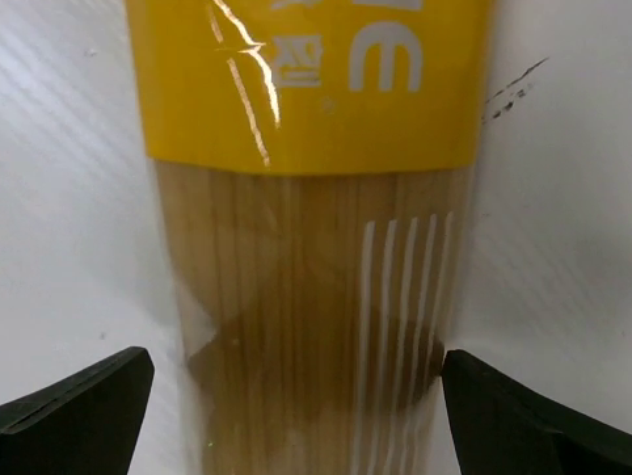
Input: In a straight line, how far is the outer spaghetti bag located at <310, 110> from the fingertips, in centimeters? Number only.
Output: 7.4
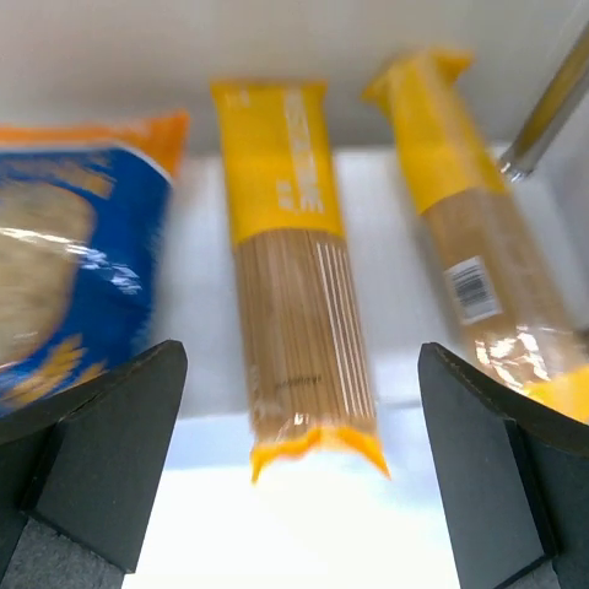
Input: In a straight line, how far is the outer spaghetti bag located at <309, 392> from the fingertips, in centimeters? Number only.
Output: 11.3
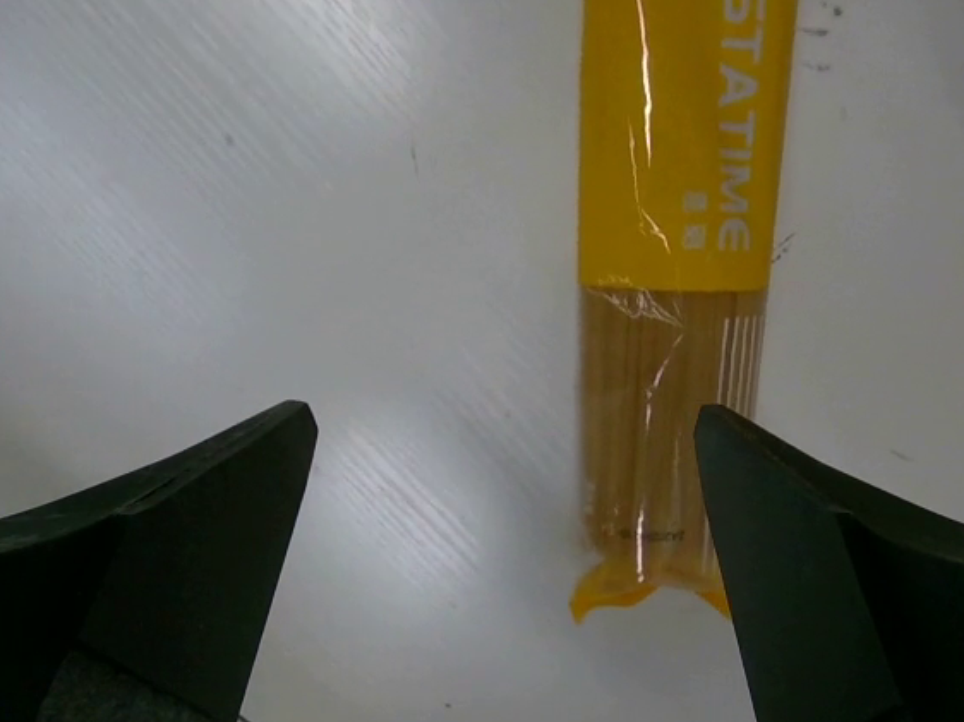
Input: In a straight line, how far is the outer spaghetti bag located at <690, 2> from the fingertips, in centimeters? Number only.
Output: 18.1
